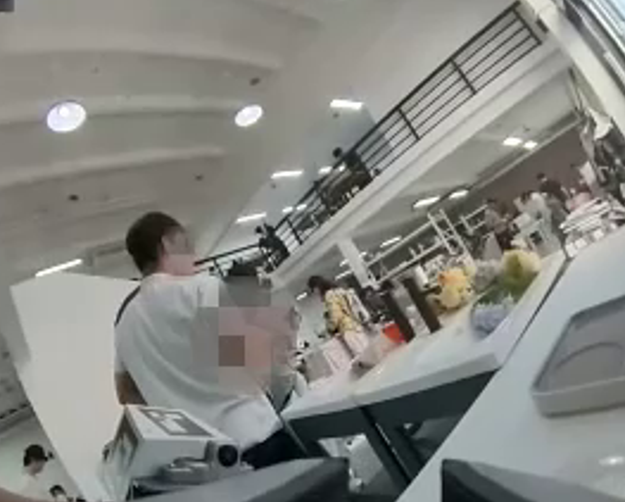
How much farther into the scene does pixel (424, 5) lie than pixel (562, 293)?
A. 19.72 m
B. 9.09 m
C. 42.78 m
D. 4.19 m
D
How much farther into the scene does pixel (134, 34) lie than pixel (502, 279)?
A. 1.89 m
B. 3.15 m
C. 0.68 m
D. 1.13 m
B
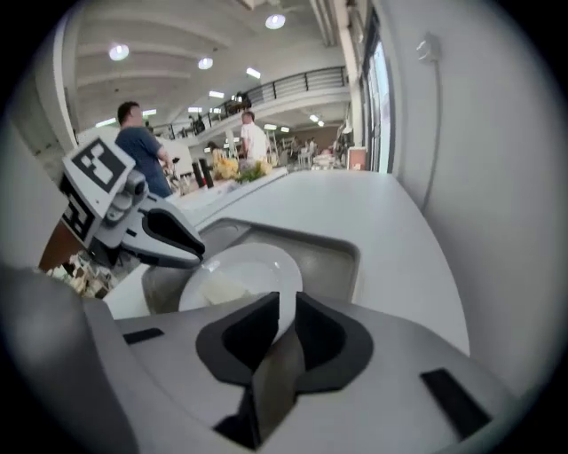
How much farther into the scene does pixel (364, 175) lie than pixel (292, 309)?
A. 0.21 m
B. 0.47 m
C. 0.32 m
B
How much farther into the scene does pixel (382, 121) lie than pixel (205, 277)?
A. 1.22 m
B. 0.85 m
A
